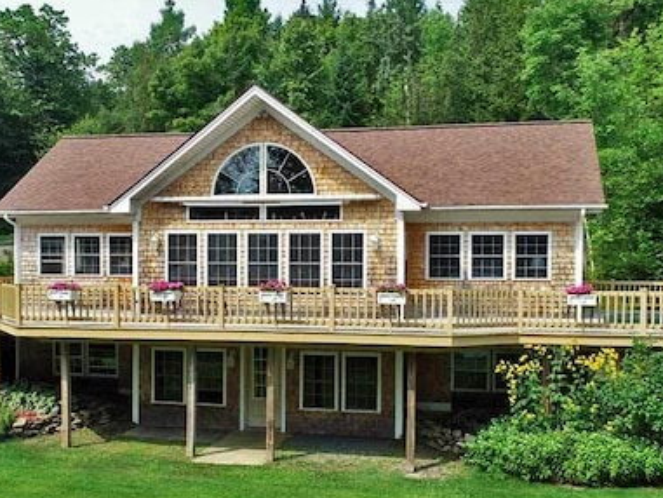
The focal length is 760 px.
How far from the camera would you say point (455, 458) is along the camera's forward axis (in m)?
14.9

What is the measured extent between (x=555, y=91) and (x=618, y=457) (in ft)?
77.2

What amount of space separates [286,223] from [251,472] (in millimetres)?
5607

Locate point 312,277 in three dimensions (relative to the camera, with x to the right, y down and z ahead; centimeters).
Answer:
(-43, 64, 1684)

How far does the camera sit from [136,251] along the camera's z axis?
17.6m

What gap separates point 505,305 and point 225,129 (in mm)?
7179

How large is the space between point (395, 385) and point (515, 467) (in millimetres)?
3834

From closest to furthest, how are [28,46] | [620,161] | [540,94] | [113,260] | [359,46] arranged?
1. [113,260]
2. [620,161]
3. [540,94]
4. [359,46]
5. [28,46]

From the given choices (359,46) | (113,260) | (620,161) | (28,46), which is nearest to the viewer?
(113,260)

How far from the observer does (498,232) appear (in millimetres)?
17036

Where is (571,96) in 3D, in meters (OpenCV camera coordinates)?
(10.06, -6.37, 32.10)

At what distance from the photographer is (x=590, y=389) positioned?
13.8 meters

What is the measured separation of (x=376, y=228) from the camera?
16.6m

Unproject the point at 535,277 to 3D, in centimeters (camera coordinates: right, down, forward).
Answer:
(452, 64, 1688)

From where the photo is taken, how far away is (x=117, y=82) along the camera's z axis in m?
76.9

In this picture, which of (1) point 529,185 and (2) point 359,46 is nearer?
(1) point 529,185

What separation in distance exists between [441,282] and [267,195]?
14.4 ft

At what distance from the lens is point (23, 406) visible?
1708 cm

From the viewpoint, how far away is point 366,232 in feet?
54.5

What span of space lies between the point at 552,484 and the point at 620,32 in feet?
97.7

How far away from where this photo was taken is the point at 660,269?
25.1 meters

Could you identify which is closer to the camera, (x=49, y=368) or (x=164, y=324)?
(x=164, y=324)

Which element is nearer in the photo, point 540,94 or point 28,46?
point 540,94
